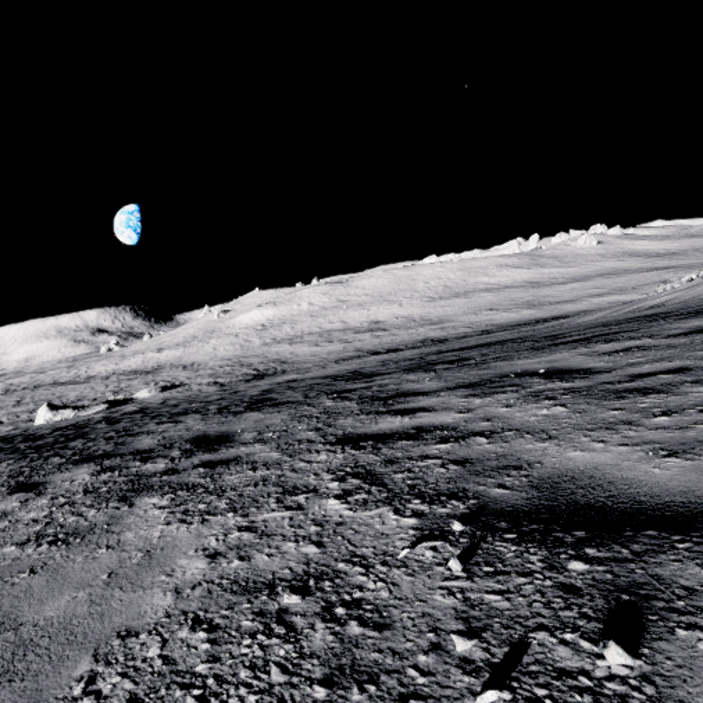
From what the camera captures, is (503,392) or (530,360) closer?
(503,392)

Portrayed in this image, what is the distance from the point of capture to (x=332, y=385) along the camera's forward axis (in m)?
9.67

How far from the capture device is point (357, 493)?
2.54 metres

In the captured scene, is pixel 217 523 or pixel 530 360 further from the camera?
pixel 530 360

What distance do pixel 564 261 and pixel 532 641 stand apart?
85.3 metres

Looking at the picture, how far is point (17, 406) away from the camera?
40.2m

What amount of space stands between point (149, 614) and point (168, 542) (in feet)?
2.32

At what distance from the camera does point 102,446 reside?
22.0 ft

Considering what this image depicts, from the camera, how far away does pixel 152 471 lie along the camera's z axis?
13.7ft

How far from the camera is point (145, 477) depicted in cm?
398

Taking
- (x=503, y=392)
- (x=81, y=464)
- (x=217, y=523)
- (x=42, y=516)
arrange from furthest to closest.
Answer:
1. (x=81, y=464)
2. (x=503, y=392)
3. (x=42, y=516)
4. (x=217, y=523)

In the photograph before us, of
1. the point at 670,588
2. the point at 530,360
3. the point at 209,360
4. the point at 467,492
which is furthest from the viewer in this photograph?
the point at 209,360

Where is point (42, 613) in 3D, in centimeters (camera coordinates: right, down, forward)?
(-129, 109, 179)

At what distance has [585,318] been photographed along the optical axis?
16098mm

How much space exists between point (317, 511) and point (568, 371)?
399 cm

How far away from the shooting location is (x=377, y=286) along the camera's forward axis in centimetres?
7901

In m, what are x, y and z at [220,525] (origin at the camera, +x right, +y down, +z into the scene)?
(-0.73, 0.96, 2.43)

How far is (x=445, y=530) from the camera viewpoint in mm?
1917

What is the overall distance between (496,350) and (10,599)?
9081mm

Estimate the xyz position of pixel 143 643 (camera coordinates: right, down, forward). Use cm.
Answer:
(-70, 98, 147)

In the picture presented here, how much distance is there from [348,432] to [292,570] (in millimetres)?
2461

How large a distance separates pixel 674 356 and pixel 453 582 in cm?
459

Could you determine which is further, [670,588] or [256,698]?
[670,588]
